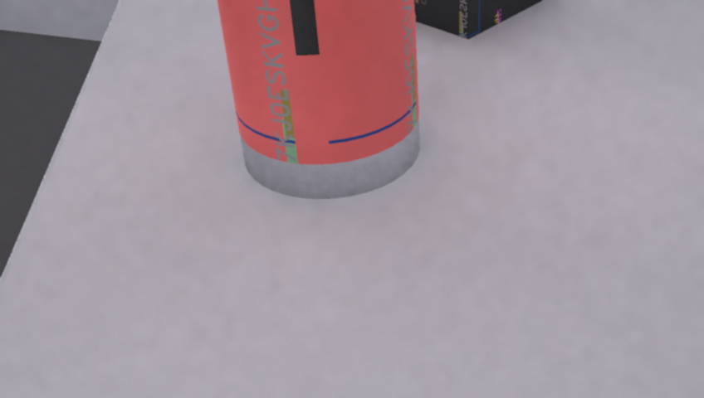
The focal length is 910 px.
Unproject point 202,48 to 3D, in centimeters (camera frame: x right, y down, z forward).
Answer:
(-7.3, -7.4, 44.7)

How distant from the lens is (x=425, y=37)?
438mm

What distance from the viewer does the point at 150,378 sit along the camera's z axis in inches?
10.32

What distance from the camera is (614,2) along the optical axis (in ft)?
1.496

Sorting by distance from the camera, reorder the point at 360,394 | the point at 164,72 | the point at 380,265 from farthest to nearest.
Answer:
the point at 164,72
the point at 380,265
the point at 360,394

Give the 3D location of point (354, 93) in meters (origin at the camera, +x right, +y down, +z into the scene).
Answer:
(0.001, -0.036, 0.308)

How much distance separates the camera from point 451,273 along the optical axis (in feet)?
0.955

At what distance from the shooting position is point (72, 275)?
0.305 m

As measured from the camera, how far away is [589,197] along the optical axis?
319 mm

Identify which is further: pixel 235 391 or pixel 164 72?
pixel 164 72

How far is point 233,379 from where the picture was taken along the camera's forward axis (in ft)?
0.851

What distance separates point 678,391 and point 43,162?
270.3 cm

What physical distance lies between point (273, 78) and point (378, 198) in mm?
59

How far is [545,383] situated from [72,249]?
0.552ft

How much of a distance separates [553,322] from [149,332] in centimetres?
12.2

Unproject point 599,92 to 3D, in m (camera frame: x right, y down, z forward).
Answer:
(0.104, -0.045, 0.381)

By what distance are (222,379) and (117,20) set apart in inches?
11.12

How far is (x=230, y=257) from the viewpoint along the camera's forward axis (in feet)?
1.005

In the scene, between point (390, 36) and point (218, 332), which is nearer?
point (218, 332)

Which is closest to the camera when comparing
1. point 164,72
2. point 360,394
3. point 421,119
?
point 360,394

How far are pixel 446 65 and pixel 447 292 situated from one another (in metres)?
0.157

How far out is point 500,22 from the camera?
0.445m

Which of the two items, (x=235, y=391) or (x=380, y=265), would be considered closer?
(x=235, y=391)
